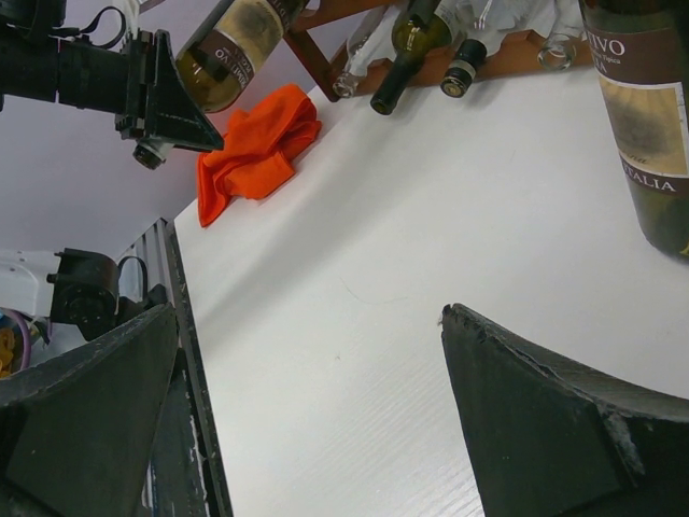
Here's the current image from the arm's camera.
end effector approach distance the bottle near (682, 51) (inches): 3.9
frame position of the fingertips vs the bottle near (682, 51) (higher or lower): lower
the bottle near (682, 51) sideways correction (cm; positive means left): -14.8
